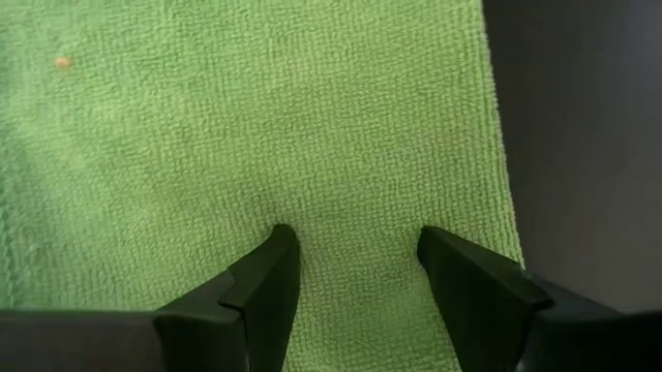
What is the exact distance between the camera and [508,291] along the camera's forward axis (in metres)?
0.064

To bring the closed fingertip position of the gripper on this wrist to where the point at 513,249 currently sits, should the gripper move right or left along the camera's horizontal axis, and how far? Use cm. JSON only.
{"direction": "right", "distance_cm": 4.9}

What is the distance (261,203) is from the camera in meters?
0.108

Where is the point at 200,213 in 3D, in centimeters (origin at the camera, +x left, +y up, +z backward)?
(4.3, -0.8, -10.8)

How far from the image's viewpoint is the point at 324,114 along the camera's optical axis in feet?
0.348

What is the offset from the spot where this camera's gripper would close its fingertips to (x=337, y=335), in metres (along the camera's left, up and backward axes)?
(0.009, -0.029, -0.001)

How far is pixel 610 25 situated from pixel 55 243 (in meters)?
0.196

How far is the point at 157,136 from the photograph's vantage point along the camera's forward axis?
10.6 cm

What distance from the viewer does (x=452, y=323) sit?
88 millimetres

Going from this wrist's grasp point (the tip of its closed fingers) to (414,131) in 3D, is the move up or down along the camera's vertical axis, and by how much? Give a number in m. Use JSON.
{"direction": "up", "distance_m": 0.037}

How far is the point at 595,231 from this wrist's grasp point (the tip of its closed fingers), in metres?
0.079

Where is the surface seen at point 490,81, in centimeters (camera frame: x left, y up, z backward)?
(-5.0, 3.5, -10.7)

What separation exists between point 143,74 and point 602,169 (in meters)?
0.154

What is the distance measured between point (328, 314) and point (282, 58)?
0.275 ft

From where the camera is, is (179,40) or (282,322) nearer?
(282,322)

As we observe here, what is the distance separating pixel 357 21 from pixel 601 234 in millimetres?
109

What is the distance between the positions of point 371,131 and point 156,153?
0.069 m

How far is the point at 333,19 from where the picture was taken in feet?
0.342

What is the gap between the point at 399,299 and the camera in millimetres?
109

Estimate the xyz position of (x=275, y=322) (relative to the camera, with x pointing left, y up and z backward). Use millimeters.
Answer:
(13, -31, -77)

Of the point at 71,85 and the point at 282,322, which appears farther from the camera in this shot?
the point at 71,85

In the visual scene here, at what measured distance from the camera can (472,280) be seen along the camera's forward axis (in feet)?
0.252

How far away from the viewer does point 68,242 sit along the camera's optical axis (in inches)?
4.26

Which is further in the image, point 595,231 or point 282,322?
point 595,231
